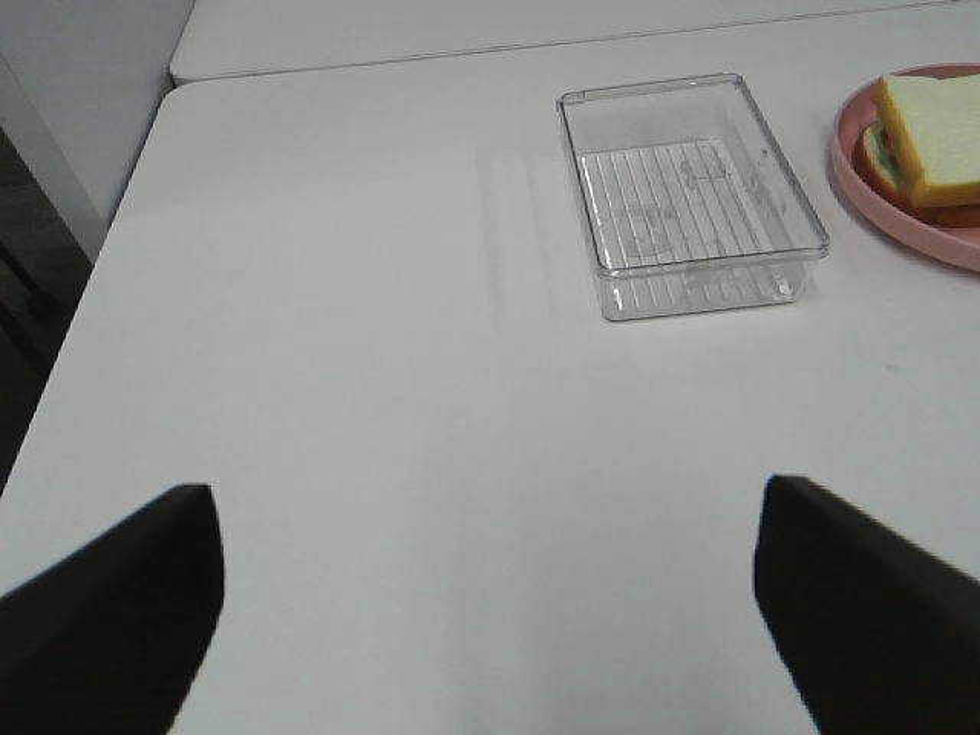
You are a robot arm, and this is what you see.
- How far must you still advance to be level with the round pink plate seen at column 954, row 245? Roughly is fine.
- about 34 centimeters
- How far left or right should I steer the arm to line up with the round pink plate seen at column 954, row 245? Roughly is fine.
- right by 29 centimeters
